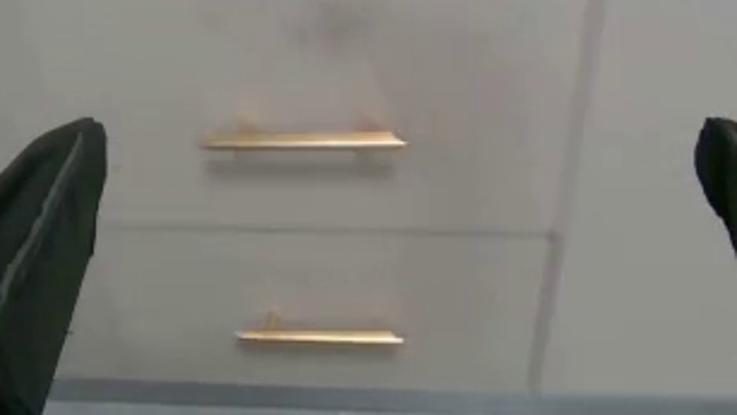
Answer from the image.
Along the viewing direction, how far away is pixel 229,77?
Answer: 59.0 cm
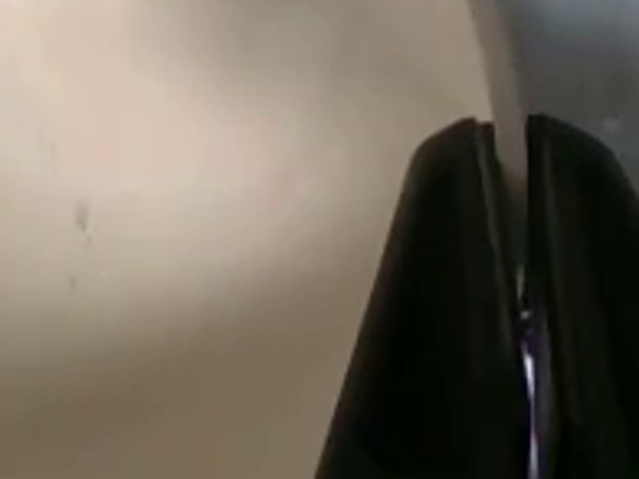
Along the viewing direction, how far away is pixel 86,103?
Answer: 19.4 cm
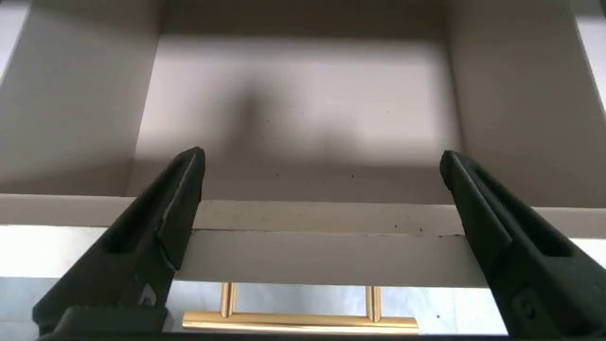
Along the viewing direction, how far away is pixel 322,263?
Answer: 11.9 cm
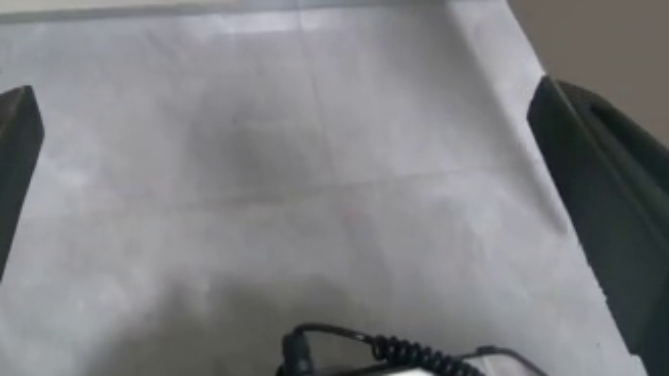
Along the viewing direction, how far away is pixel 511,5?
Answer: 93.0 cm
